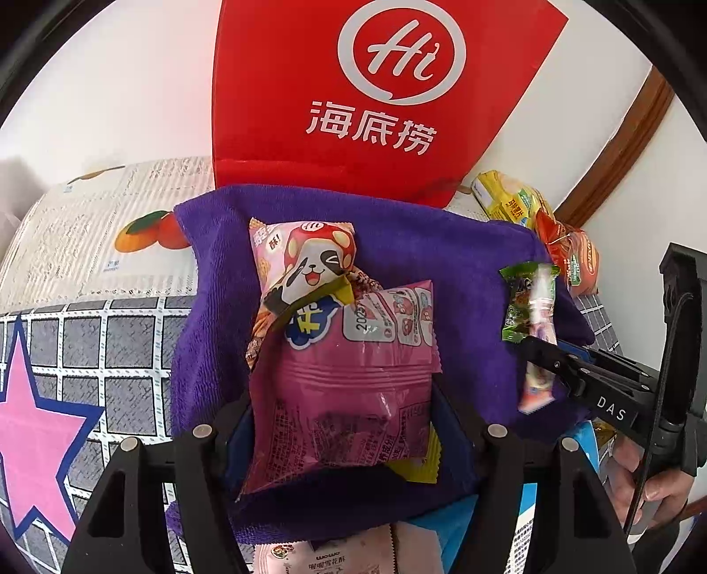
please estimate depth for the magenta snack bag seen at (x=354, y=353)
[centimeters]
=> About 9.5 cm.
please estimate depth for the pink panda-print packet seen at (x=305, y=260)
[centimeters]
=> About 12.1 cm.
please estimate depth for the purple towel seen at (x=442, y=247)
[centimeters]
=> About 23.4 cm.
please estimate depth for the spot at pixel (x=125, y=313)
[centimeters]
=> About 13.1 cm.
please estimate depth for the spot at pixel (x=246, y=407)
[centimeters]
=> About 8.4 cm.
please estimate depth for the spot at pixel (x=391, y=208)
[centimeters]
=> About 20.6 cm.
